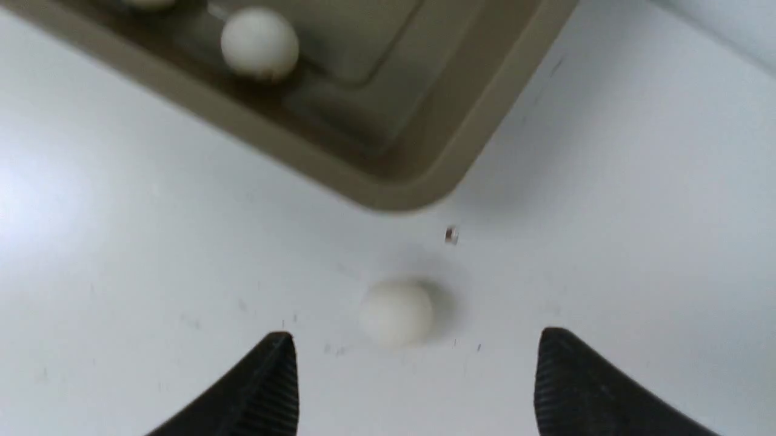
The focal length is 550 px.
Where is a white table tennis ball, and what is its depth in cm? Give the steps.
Pixel: (259, 41)
Edges: (222, 34), (298, 52)
Apparent size = sqrt((298 - 222)^2 + (52 - 34)^2) = 78 px
True size ≈ 3.9 cm
Distance = focal length * true size / apparent size = 550 * 3.9 / 78 = 27.5 cm
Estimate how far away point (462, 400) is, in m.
0.32
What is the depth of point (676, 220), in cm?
34.0
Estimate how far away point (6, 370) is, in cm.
29.2
